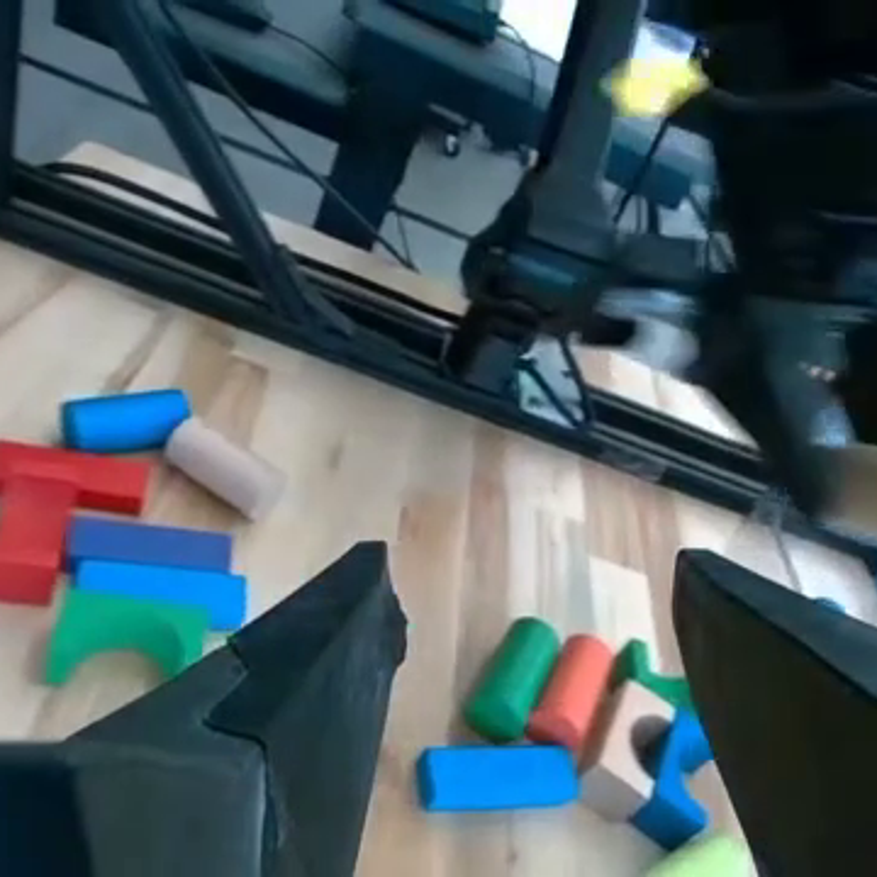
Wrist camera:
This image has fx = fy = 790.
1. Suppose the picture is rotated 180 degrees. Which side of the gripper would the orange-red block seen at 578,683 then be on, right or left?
left
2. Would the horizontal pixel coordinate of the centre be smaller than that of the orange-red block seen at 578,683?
yes
